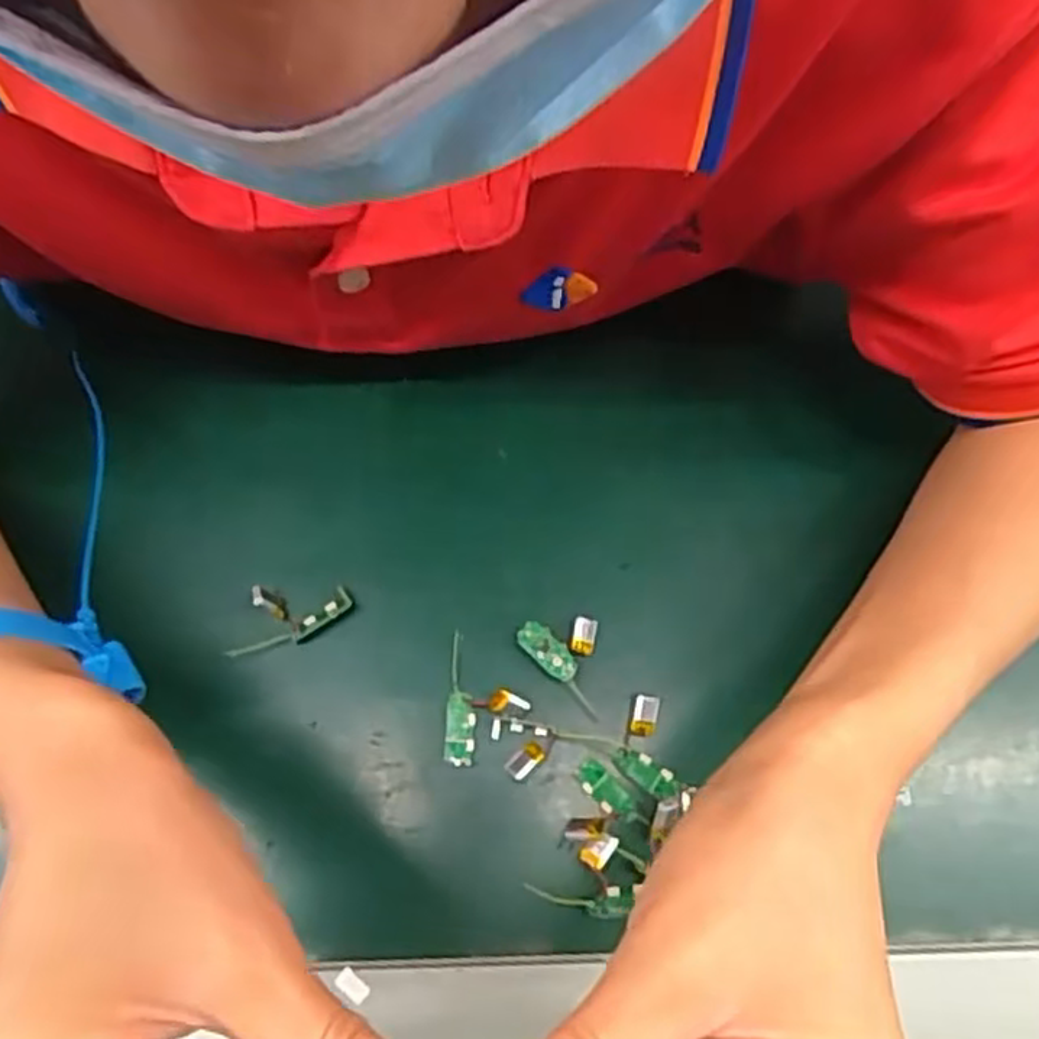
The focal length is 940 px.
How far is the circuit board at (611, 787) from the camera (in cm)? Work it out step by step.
Edges: (581, 763), (634, 814)
Physical size ~ 2.9 cm
Size in the image = sqrt((634 - 581)**2 + (814 - 763)**2) = 74 px
Depth = focal length * physical size / size in the image = 940 * 2.9 / 74 = 36.8 cm
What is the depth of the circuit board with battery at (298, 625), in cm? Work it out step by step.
Edges: (225, 656), (355, 599)
Physical size ~ 5.8 cm
Size in the image = sqrt((355 - 225)**2 + (656 - 599)**2) = 142 px
Depth = focal length * physical size / size in the image = 940 * 5.8 / 142 = 38.4 cm
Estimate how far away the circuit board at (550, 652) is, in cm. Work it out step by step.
Edges: (521, 626), (574, 679)
Physical size ~ 3.0 cm
Size in the image = sqrt((574 - 521)**2 + (679 - 626)**2) = 75 px
Depth = focal length * physical size / size in the image = 940 * 3.0 / 75 = 37.6 cm
